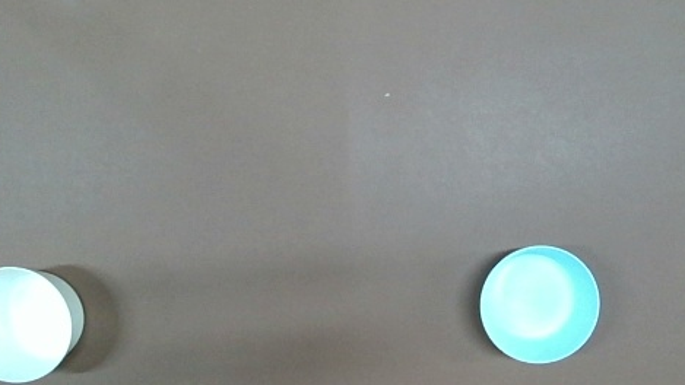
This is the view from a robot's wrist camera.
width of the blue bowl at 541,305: 0.119m
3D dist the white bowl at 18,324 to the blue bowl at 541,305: 0.545m
